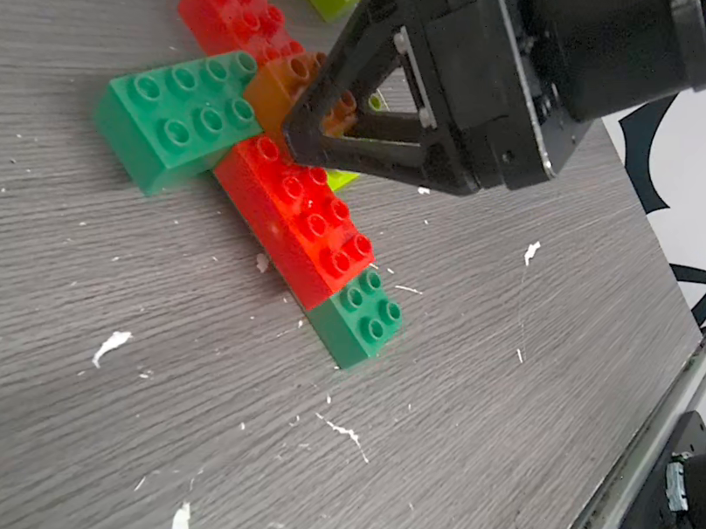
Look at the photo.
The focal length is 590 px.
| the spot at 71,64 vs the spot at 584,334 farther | The spot at 584,334 |
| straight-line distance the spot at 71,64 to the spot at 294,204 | 98 mm |
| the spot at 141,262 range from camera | 223 mm |
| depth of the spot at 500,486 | 308 mm |
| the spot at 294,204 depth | 236 mm |
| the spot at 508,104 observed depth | 158 mm |
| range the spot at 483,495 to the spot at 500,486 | 16 mm |
